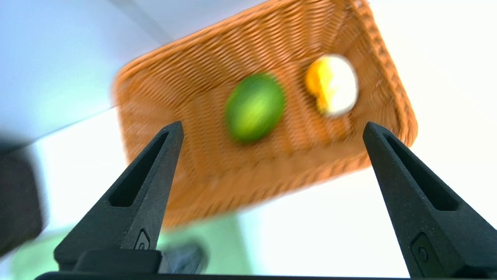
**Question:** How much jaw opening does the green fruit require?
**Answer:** 2.4 in.

